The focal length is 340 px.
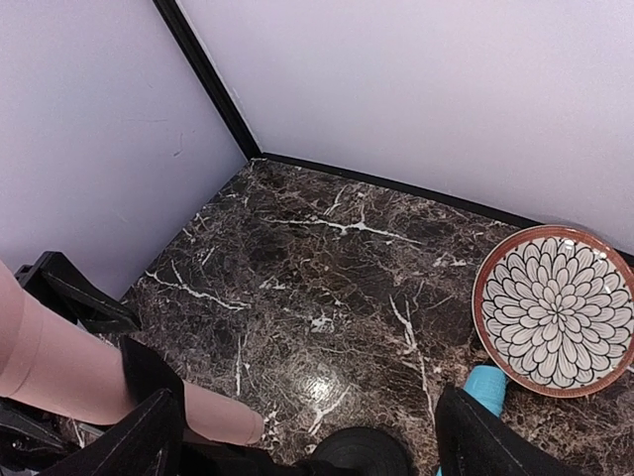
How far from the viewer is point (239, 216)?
62.9 cm

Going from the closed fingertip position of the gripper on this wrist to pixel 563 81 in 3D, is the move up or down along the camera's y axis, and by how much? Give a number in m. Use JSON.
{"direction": "up", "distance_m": 0.210}

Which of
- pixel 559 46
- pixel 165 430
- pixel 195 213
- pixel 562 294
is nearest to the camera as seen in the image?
pixel 165 430

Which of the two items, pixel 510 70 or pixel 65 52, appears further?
pixel 65 52

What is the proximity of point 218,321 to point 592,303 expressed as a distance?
1.643 feet

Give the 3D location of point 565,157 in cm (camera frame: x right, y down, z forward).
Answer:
(29.8, -9.4, 30.8)

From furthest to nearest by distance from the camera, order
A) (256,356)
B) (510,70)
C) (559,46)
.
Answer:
(256,356) > (510,70) > (559,46)

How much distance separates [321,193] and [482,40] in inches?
14.45

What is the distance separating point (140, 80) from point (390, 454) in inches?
28.16

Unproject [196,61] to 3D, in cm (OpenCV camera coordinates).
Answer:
(-22.9, -36.3, 60.9)

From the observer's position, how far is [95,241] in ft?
1.920

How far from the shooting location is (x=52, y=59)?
0.415 m

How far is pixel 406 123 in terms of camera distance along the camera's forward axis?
0.445m

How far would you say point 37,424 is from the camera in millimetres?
112

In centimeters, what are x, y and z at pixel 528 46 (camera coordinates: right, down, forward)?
(21.9, -19.1, 25.0)

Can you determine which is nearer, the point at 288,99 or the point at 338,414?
the point at 338,414

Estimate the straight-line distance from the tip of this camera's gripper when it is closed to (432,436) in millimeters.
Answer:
273

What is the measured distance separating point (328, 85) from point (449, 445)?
0.499 meters

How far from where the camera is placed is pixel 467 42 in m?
0.294

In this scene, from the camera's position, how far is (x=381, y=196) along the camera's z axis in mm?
526

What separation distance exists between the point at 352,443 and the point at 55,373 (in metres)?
0.303

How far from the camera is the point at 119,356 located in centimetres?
11.3

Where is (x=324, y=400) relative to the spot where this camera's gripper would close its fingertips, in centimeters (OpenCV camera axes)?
(1.8, 13.1, 26.2)

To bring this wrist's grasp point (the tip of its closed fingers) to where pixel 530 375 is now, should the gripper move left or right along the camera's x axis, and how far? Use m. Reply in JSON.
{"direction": "right", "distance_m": 0.219}

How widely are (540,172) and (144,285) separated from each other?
0.685 metres

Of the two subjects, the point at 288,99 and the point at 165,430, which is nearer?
the point at 165,430

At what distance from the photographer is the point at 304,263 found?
1.635ft
